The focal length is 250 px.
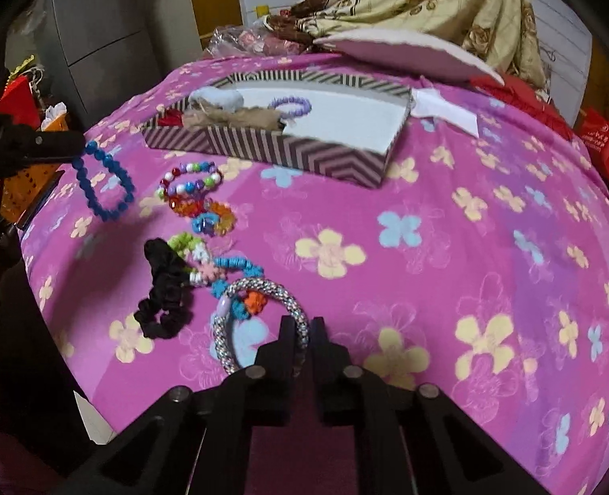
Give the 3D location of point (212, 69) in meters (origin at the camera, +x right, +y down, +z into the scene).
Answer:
(-0.291, -0.583, 0.606)

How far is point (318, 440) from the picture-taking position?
9.7 centimetres

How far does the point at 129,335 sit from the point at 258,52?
1.03 m

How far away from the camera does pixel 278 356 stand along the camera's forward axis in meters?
0.09

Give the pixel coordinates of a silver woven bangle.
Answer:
[265,322]

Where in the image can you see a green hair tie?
(184, 242)

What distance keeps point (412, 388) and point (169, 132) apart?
1.125ft

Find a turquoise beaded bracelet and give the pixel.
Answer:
(236, 266)

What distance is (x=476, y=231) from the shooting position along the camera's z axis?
15.9 cm

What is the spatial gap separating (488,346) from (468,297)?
0.04 metres

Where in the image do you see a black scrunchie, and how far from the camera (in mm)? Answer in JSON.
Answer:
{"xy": [166, 290], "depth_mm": 140}

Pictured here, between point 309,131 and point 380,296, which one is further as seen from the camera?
point 309,131

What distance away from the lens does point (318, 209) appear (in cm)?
19.0

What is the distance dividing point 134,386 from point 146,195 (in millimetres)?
195

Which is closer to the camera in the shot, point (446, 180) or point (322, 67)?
point (446, 180)

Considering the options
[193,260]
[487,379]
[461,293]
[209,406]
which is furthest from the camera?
[193,260]

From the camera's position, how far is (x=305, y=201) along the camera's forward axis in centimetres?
19.7

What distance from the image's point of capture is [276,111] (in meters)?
0.21

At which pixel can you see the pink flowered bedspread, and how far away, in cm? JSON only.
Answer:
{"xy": [470, 234], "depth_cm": 15.9}

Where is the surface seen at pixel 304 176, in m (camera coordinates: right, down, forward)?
(0.000, -0.064, 0.217)

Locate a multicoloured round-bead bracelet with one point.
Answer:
(190, 181)

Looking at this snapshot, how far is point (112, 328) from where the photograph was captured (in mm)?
136

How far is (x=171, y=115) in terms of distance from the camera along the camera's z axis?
0.29 m
